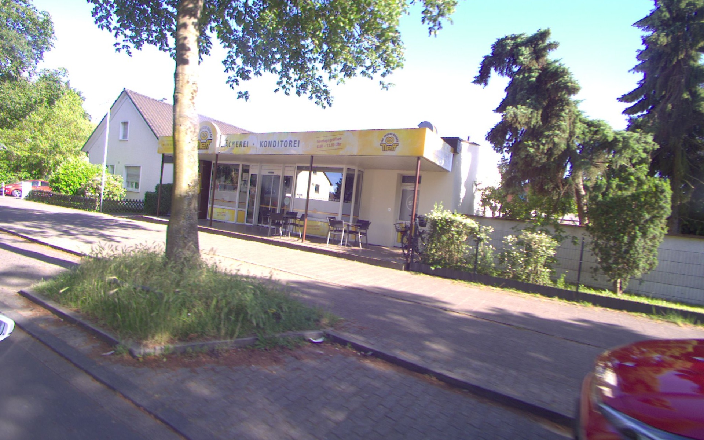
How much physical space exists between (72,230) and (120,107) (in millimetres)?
14722

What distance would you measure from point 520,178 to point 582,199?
192cm

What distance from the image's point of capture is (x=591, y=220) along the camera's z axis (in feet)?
29.2

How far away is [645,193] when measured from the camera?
7.73 m

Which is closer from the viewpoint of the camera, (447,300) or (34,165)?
(447,300)

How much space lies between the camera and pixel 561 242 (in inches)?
364

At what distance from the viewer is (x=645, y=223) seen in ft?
25.0

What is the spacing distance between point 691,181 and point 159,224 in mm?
17917

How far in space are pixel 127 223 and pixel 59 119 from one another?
98.9 ft

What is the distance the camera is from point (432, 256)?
29.6ft

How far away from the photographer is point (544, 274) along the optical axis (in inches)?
313

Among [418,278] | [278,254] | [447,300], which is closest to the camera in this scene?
[447,300]

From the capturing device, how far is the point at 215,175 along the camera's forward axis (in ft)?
53.8

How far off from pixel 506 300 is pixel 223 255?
258 inches

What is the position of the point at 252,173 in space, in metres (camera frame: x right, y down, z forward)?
(-4.29, -2.30, 15.39)

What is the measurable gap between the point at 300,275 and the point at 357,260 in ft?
8.52

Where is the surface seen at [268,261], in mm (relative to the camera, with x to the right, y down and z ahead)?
(-2030, 722, 8590)

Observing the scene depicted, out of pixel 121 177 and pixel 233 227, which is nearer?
pixel 233 227

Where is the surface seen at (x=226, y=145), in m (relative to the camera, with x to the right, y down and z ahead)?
(-4.68, -2.97, 13.28)

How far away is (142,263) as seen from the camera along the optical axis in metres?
5.11

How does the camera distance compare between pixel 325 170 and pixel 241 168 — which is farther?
pixel 241 168

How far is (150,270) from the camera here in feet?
16.8

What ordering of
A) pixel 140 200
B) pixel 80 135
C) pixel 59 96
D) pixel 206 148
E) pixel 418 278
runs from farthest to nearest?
pixel 80 135, pixel 140 200, pixel 59 96, pixel 206 148, pixel 418 278
